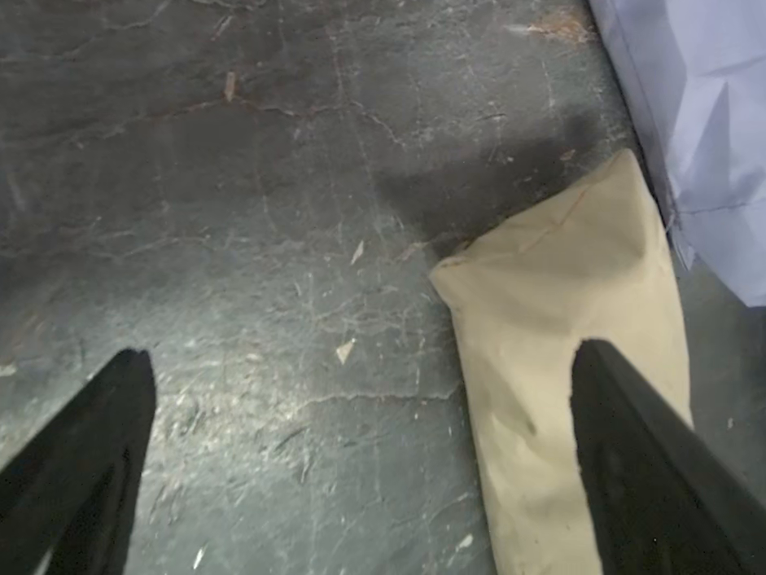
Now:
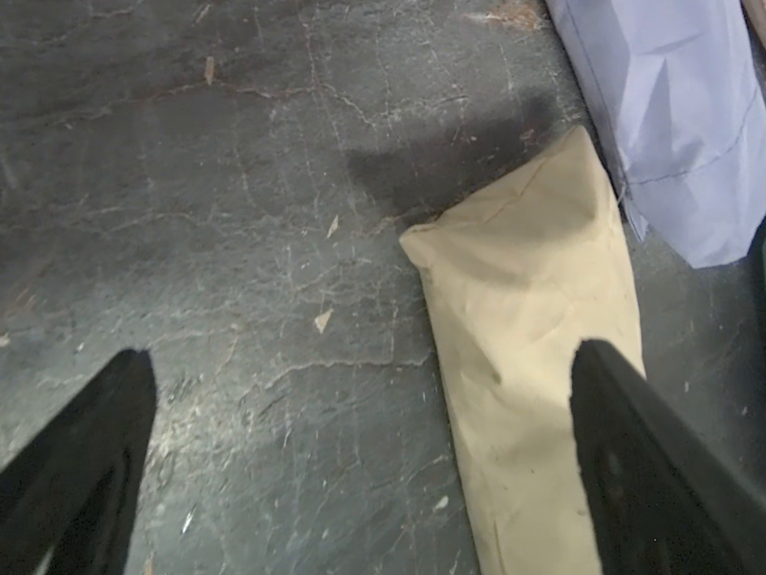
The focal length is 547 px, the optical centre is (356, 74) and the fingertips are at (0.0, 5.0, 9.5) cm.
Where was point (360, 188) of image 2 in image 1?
[387, 212]
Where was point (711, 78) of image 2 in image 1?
out of view
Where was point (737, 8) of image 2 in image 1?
out of view
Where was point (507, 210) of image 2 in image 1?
[545, 241]
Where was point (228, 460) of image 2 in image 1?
[242, 495]
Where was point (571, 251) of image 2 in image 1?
[616, 292]
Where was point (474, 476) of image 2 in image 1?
[502, 522]
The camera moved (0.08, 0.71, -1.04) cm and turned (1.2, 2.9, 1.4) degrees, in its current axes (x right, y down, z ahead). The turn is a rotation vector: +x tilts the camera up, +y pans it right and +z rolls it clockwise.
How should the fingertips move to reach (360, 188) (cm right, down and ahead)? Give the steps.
In image 1: (387, 212)
Lens distortion: small
Corrected for the turn = (387, 212) rotated by (-1.2, -2.9, -1.4) degrees = (363, 224)
Shift in y = 224 - 188 = 36 px
Pixels from centre = 224 - 74 = 150 px
Depth = (focal length * move down - pixels from centre * move ahead) / shift = (547 * 0.71 - 150 * (-1.04)) / 36 = (388.37 - (-156)) / 36 = 544.37 / 36 = 15.1 cm
Right of the camera = (x - centre x) * depth / focal length = (360 - 356) * 15.1 / 547 = 0.1 cm
Down from the camera = (y - centre y) * depth / focal length = (188 - 74) * 15.1 / 547 = 3.1 cm
Offset = (right, down, depth) - fingertips = (0.1, 3.1, 15.1) - (0.0, 5.0, 9.5) = (0.1, -1.9, 5.6) cm
Between the fingers? no
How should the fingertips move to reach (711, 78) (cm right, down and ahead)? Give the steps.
In image 1: out of view, so can't triangulate
Depth ~ 17.4 cm
Right of the camera = (x - centre x) * depth / focal length = (711 - 356) * 17.4 / 547 = 11.3 cm
Down from the camera = (y - centre y) * depth / focal length = (78 - 74) * 17.4 / 547 = 0.1 cm
Offset = (right, down, depth) - fingertips = (11.3, 0.1, 17.4) - (0.0, 5.0, 9.5) = (11.3, -4.9, 7.9) cm
Between the fingers? no
